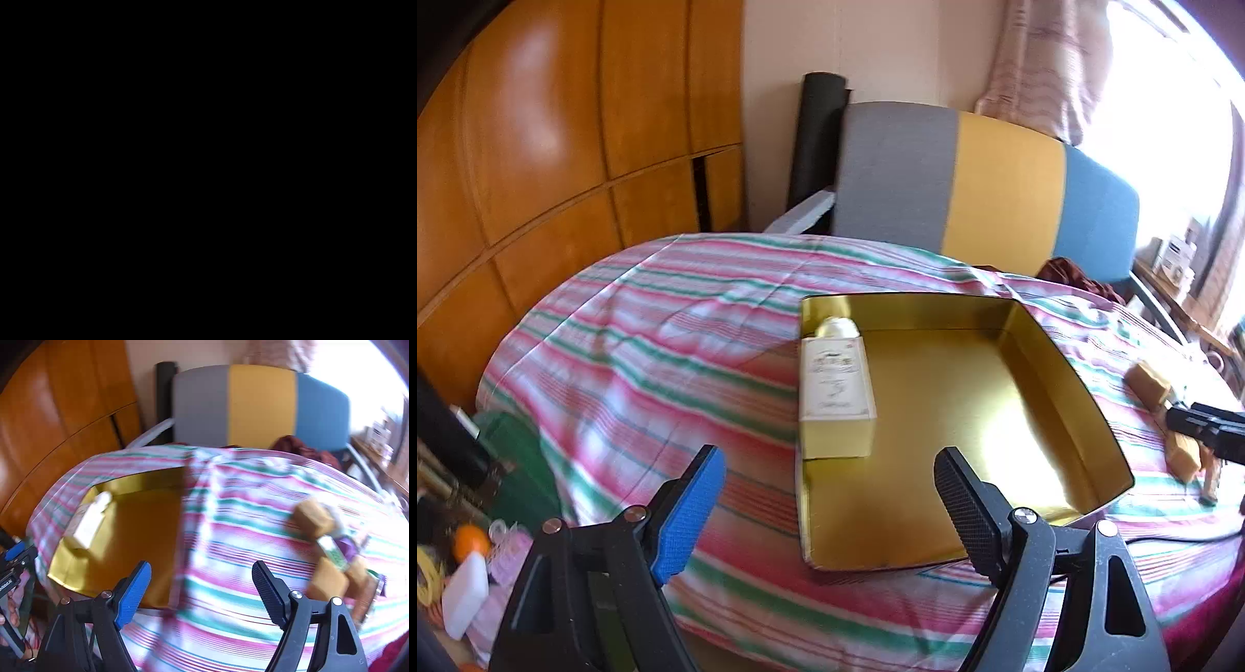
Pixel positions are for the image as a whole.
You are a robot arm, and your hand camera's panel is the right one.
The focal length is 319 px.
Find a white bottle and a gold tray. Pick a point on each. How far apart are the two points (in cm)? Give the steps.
White bottle: at (835, 381), depth: about 24.5 cm
Gold tray: at (1059, 372), depth: about 28.0 cm
Difference in the image plane: about 24.5 cm
Depth difference = 28.0 - 24.5 = 3.5 cm
Straight-line distance = sqrt(difference in the image plane^2 + depth difference^2) = sqrt(24.5^2 + 3.5^2) = 24.7 cm
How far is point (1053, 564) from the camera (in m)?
0.048
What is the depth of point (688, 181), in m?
0.899
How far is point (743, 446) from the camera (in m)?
0.261
